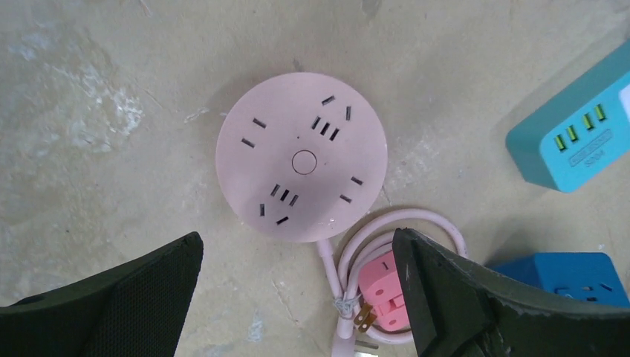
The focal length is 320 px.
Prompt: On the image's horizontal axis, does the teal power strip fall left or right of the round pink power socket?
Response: Right.

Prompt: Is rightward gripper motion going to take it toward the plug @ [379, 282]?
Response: Yes.

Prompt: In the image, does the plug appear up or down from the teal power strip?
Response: Down.

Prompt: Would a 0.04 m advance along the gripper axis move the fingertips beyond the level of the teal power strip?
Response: No.

